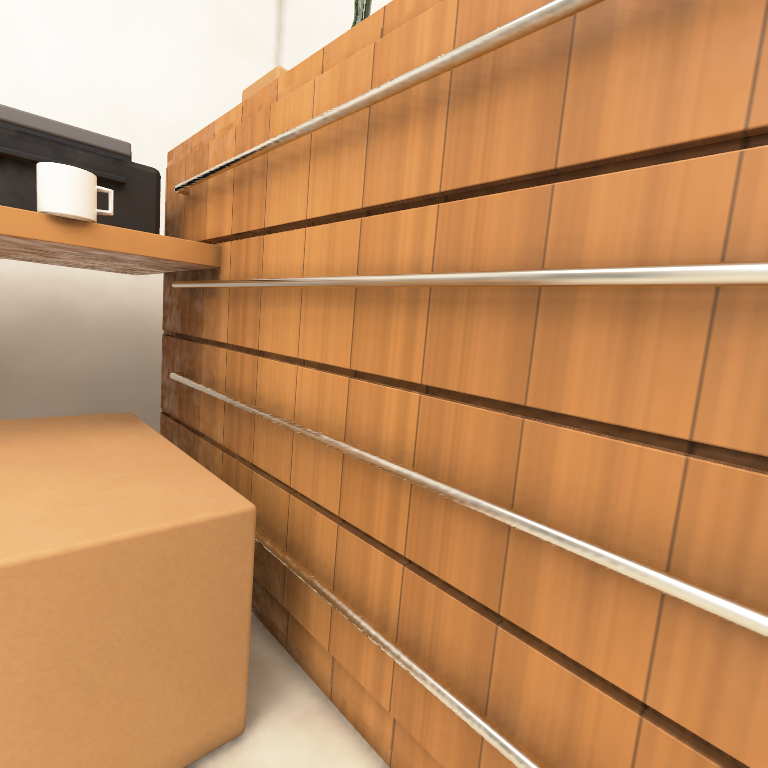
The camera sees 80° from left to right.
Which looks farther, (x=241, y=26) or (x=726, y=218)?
(x=241, y=26)

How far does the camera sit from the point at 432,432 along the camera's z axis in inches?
21.09

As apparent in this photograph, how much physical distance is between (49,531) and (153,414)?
1.385 meters

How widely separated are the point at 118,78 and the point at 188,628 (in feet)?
5.823

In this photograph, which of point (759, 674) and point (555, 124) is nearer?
point (759, 674)

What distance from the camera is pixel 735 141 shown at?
1.079 feet

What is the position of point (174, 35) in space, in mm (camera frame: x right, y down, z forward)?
(-751, -1249, 1623)

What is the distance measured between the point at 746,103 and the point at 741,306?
140 millimetres

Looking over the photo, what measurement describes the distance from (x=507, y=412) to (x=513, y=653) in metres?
0.245

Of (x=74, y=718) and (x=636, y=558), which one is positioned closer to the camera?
(x=636, y=558)

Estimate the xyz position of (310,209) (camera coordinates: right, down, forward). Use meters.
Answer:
(-0.116, -0.275, 0.713)

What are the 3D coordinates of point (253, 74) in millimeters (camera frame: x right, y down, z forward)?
(-527, -1250, 1829)

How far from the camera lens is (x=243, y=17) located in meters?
1.771

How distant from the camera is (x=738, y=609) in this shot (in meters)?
0.297

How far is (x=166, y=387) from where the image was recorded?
1.254m

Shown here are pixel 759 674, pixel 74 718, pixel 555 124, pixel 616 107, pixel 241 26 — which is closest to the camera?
pixel 759 674

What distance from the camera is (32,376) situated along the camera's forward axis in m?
1.500

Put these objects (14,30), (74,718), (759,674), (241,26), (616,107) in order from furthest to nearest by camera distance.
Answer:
(241,26) > (14,30) > (74,718) > (616,107) > (759,674)

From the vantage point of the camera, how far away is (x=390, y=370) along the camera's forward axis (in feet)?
1.924

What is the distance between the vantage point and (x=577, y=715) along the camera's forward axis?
16.31 inches

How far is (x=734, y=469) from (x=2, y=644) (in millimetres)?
664

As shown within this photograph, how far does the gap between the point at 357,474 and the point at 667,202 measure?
47.2cm

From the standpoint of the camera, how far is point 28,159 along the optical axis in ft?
2.863
